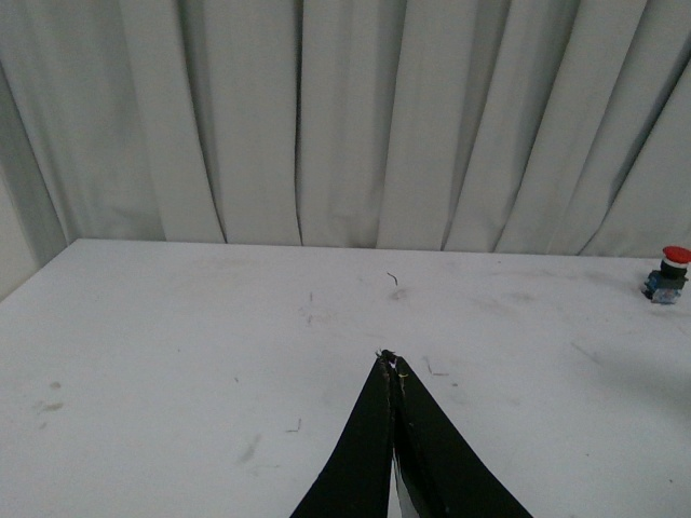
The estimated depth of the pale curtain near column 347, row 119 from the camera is 22.4 inches.
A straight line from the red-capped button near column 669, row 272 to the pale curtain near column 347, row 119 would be 19.1 inches long.
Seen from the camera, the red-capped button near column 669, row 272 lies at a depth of 22.9 inches.
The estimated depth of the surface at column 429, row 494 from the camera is 2.6 inches.
